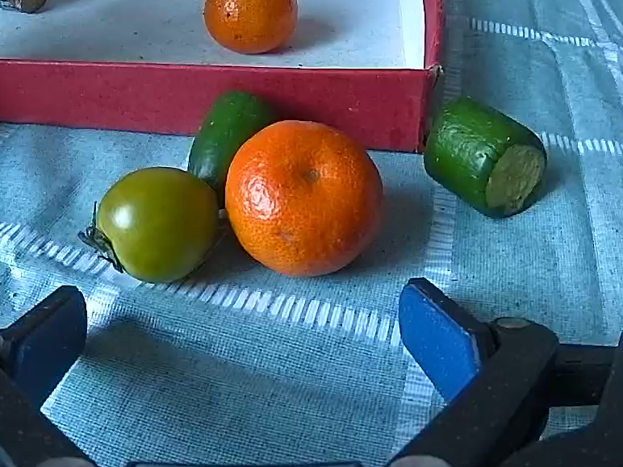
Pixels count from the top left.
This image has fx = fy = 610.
Q1. How wide does the hand have to open to take the orange at x=306, y=193?
A1. 4 centimeters

Q2. need width of the green tomato at x=153, y=227
A2. 3 centimeters

